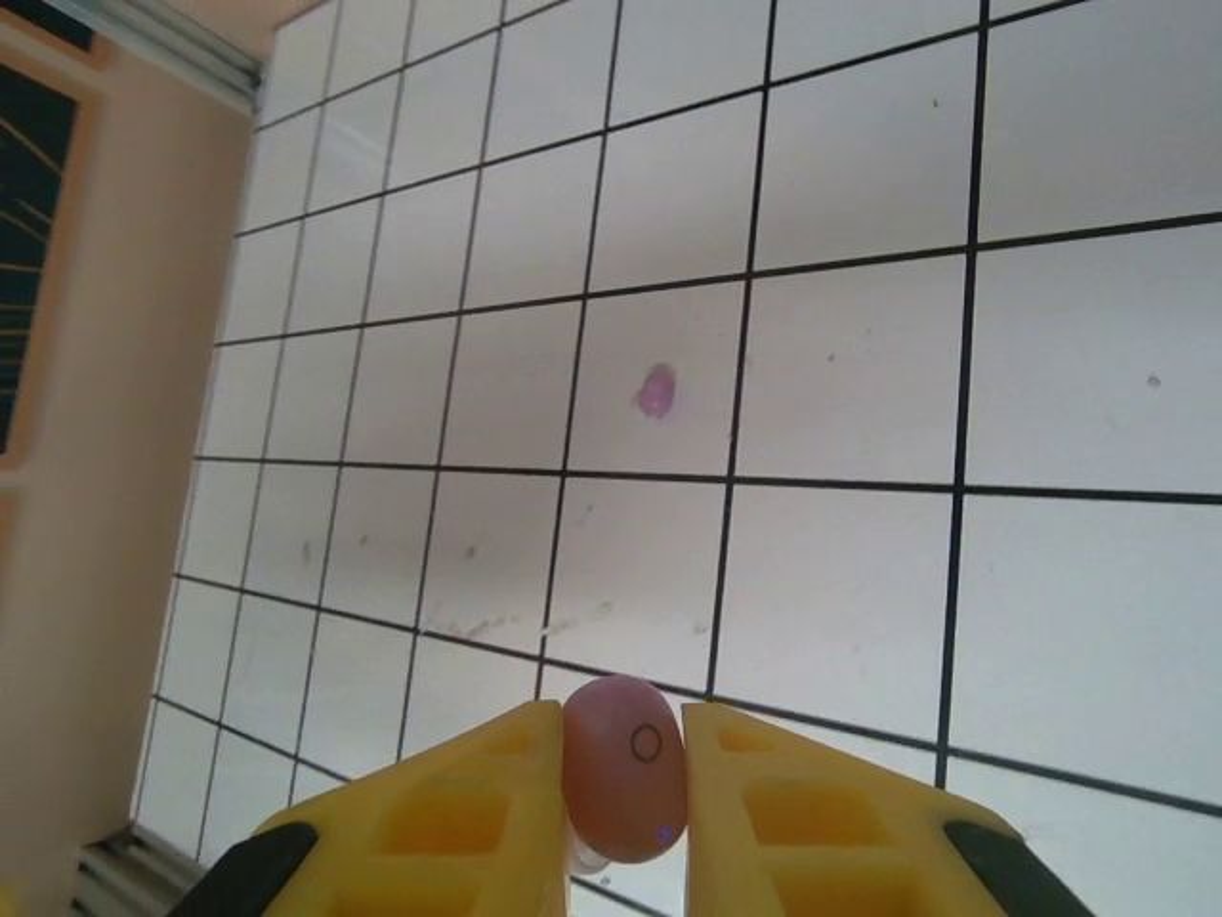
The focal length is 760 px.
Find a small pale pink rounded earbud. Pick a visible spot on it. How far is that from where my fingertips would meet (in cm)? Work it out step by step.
Where the fingertips would meet: at (627, 745), depth ≈ 9.3 cm
Small pale pink rounded earbud: at (621, 774), depth ≈ 8.4 cm
Ahead = object depth − fingertip depth = 8.4 − 9.3 = -0.9 cm
Right of the fingertips ≈ -0.1 cm
Down from the fingertips ≈ 0.0 cm
Total distance = √(ahead² + right² + down²) = √((-0.9)² + (-0.1)² + 0.0²) = 0.9 cm
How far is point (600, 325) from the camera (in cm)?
41.3
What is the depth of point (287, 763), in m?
0.51
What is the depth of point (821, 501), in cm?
32.7
